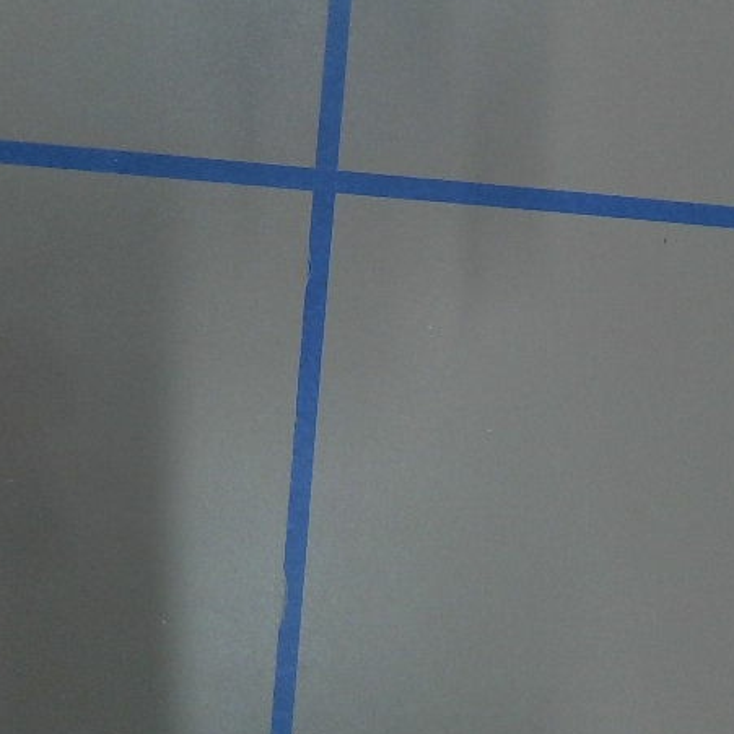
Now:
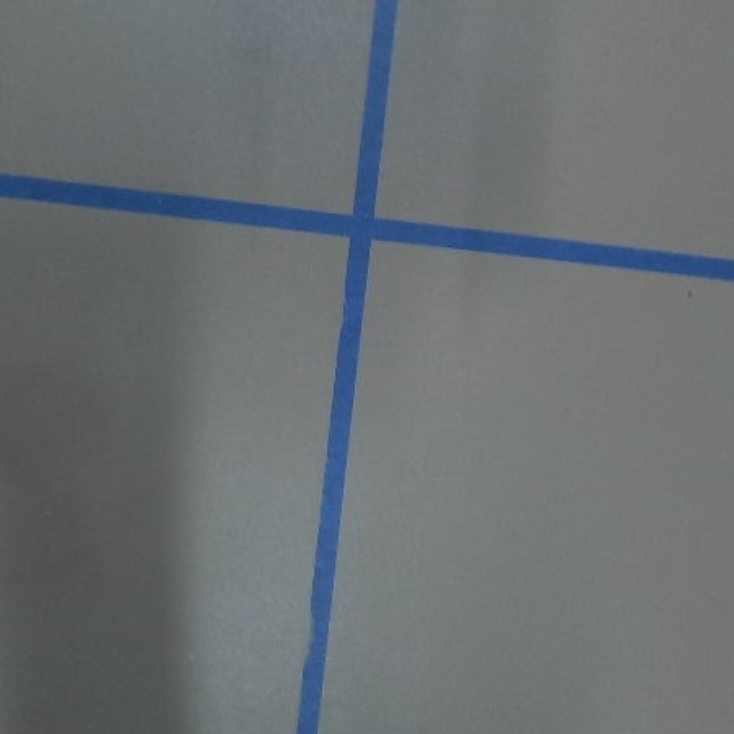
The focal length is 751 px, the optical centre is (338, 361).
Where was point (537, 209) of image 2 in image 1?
[504, 158]
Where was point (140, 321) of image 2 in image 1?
[100, 282]
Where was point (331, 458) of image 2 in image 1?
[300, 417]
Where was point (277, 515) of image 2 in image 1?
[247, 477]
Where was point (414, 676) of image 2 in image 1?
[390, 636]
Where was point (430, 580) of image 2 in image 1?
[404, 539]
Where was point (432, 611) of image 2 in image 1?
[407, 570]
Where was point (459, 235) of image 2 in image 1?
[425, 186]
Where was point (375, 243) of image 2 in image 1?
[339, 196]
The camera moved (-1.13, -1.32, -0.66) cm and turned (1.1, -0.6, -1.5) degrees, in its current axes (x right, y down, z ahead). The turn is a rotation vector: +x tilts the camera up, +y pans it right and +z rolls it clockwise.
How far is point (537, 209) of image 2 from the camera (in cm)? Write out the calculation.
In image 1: (504, 158)
Lens distortion: small
With the camera's turn undone = (504, 158) rotated by (-1.1, 0.6, 1.5) degrees = (516, 177)
Shift in y = 177 − 209 = -32 px
Pixels from centre = 177 − 361 = -184 px
Depth = (focal length × move down − pixels from centre × move ahead) ÷ shift = (751 × (-1.32) − (-184) × (-0.66)) ÷ (-32) = (-991.32 − 121.44) ÷ (-32) = -1112.76 ÷ (-32) = 34.8 cm
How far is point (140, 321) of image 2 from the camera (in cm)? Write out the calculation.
In image 1: (100, 282)
Lens distortion: small
With the camera's turn undone = (100, 282) rotated by (-1.1, 0.6, 1.5) degrees = (111, 291)
Shift in y = 291 − 321 = -30 px
Pixels from centre = 291 − 361 = -70 px
Depth = (focal length × move down − pixels from centre × move ahead) ÷ shift = (751 × (-1.32) − (-70) × (-0.66)) ÷ (-30) = (-991.32 − 46.2) ÷ (-30) = -1037.52 ÷ (-30) = 34.6 cm
